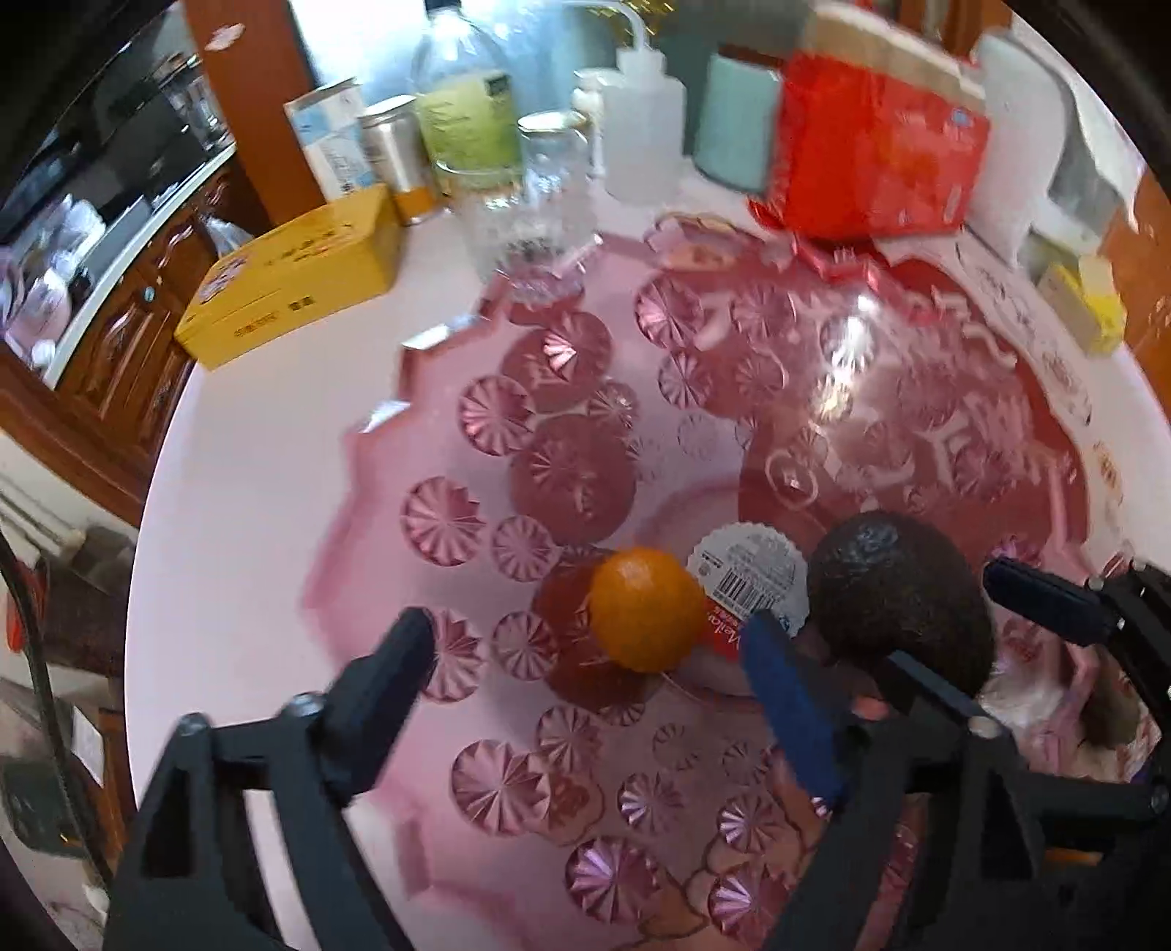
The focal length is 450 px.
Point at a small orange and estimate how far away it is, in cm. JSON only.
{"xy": [648, 609], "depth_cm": 13.1}
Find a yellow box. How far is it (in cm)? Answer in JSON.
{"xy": [335, 255], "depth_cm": 22.9}
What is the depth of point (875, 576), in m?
0.12
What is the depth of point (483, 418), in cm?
15.6
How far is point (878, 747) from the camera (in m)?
0.06
